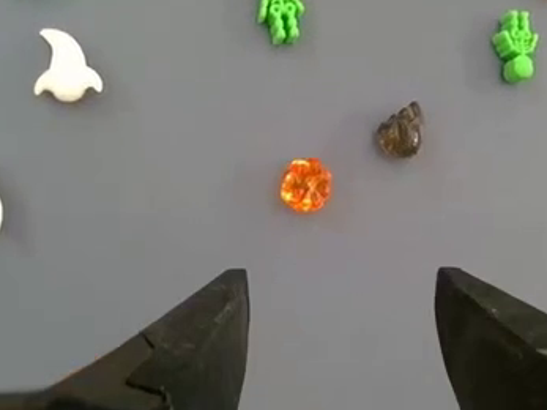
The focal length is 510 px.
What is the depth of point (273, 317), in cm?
22.0
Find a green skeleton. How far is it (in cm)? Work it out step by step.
Location: (281, 10)
Edge pixels: (261, 1), (302, 3)
Span in the image = √((302 - 261)² + (3 - 1)²) = 41 px
Physical span ≈ 1.8 cm
Distance from the camera = focal length × physical span / span in the image = 510 × 1.8 / 41 = 22.4 cm
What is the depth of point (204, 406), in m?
0.071
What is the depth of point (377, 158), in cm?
23.7
